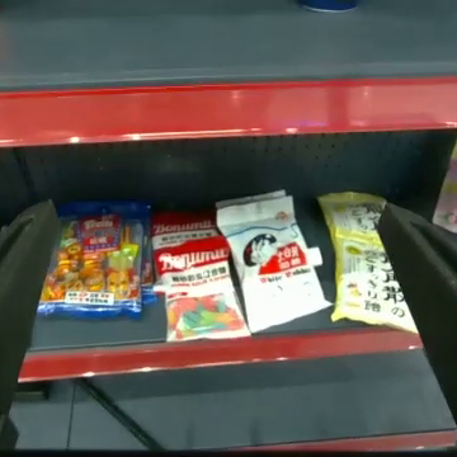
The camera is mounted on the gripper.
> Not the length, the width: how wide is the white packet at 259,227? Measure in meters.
0.123m
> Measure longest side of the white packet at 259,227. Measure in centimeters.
21.3cm
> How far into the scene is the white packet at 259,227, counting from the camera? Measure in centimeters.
71.8cm
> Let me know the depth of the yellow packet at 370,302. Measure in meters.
0.651m
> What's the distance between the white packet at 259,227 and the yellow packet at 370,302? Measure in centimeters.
21.1cm
